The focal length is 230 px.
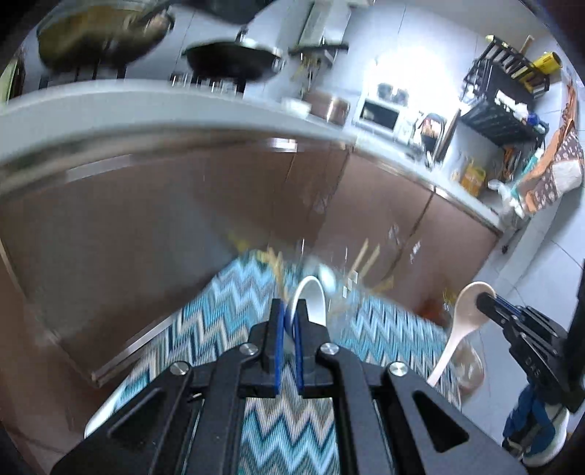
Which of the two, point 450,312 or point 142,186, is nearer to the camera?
point 142,186

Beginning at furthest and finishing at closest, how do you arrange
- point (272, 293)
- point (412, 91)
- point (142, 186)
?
point (412, 91), point (272, 293), point (142, 186)

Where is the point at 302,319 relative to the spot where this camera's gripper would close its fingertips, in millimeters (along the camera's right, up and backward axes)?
(6, 0, 28)

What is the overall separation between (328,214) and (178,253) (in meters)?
0.945

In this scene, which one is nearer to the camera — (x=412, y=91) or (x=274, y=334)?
(x=274, y=334)

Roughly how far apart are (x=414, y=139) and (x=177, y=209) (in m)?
1.489

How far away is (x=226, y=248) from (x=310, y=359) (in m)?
0.406

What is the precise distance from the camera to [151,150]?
19.5 cm

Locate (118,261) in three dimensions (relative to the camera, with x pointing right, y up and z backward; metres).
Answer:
(-0.213, -0.020, -0.220)

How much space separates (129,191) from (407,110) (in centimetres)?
160.1

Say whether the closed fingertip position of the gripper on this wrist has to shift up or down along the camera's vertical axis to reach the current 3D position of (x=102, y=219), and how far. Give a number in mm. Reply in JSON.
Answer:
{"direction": "up", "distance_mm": 64}

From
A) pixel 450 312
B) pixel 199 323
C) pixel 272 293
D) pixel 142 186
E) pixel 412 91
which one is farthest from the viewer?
pixel 412 91

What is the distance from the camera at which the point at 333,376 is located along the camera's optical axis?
0.222 ft

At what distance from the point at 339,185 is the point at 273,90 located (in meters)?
0.701

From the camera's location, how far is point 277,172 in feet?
1.596

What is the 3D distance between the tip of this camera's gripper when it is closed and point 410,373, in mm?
83

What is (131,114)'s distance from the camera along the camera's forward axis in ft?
0.465

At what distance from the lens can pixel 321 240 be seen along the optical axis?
1253mm

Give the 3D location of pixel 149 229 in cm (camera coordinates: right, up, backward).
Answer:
(-18.0, 2.2, -24.9)

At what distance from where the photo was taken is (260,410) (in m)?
0.251

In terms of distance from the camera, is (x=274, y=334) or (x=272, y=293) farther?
(x=272, y=293)

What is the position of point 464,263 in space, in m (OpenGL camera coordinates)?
(0.901, -0.092, -0.896)

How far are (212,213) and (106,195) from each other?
0.198 metres

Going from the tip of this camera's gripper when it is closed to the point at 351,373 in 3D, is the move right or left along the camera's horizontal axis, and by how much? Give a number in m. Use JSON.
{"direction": "right", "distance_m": 0.021}

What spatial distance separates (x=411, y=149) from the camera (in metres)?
1.242

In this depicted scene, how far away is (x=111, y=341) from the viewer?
0.246m

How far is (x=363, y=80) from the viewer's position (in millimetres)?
1223
